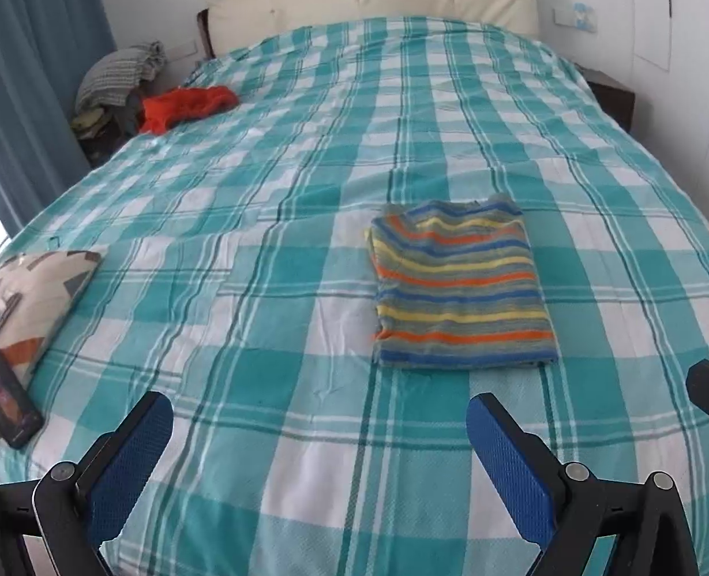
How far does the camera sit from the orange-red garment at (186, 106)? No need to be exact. 109 cm
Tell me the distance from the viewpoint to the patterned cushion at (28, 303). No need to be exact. 39 cm
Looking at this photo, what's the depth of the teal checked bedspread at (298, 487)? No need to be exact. 26 cm
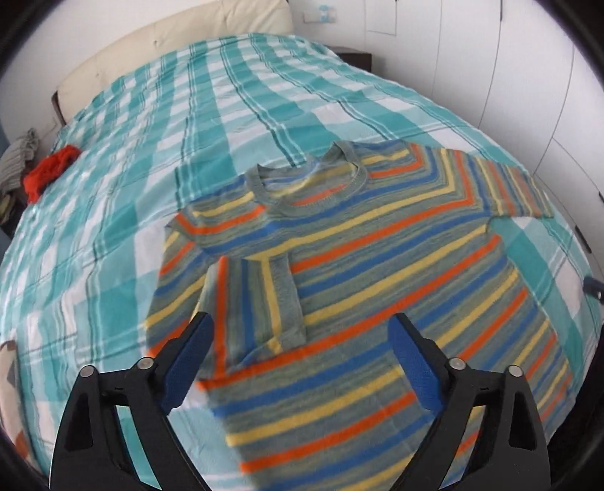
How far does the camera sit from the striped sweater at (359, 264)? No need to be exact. 22 cm
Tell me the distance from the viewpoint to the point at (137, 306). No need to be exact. 21 cm
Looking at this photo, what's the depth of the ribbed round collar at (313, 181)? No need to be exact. 27 cm
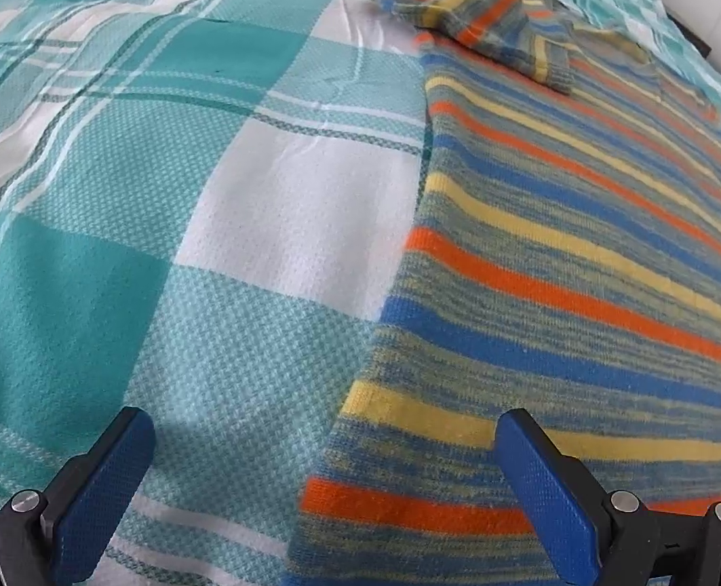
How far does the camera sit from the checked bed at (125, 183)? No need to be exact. 13 cm
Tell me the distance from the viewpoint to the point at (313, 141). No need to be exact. 16 cm
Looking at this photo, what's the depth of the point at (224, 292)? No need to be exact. 12 cm
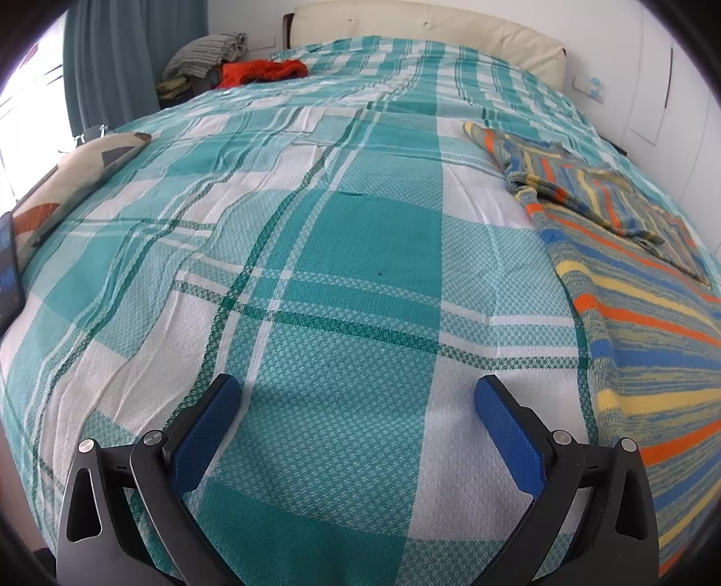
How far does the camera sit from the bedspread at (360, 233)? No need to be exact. 14 cm
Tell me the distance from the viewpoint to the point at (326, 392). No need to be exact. 8 cm
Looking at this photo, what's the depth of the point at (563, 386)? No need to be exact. 8 cm
